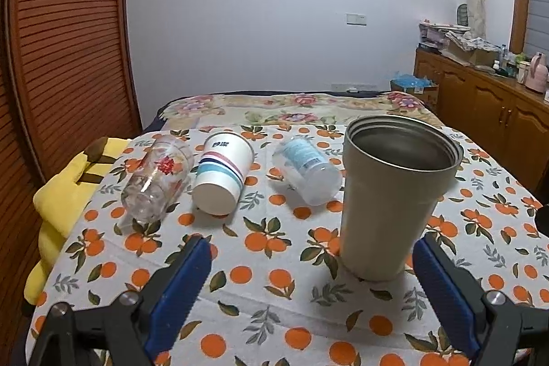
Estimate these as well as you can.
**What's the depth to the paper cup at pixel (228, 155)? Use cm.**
31.0

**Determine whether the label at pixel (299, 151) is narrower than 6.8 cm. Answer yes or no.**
yes

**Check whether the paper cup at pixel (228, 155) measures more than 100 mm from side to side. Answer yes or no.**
no

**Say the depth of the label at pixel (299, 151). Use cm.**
33.6

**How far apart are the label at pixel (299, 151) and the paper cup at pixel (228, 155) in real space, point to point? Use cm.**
8.4

